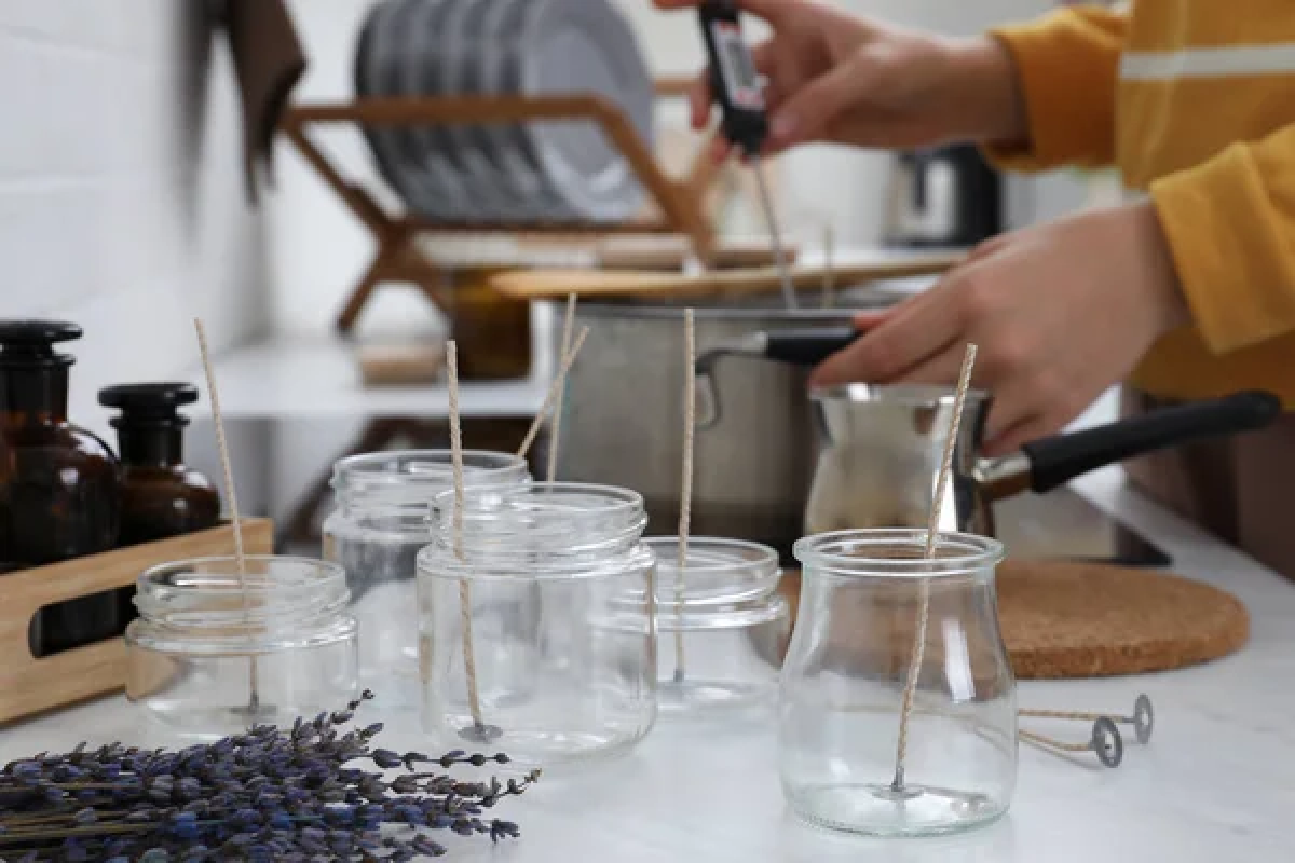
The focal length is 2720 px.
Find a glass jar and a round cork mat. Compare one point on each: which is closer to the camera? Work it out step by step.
Glass jar: at (875, 685), depth: about 88.9 cm
Round cork mat: at (1103, 618), depth: about 110.0 cm
Comparison: 88.9 < 110.0
Closer: glass jar
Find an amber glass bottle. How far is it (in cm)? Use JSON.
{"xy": [156, 469], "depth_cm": 107.0}
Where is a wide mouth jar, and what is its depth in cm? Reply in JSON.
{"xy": [538, 622], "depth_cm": 95.4}
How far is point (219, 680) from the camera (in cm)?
96.0
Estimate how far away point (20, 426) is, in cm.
100.3
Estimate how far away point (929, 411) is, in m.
1.10
